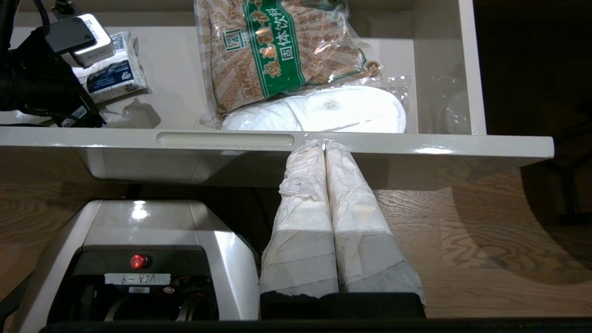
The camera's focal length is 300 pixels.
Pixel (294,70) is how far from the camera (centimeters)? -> Approximately 39.3 cm.
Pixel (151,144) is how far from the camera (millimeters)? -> Roughly 272 mm.
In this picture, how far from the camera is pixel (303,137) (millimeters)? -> Around 265 mm.
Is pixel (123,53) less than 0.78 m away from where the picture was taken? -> Yes.
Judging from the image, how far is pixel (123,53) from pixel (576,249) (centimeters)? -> roughly 102.4 cm
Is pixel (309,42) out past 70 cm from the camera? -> No.
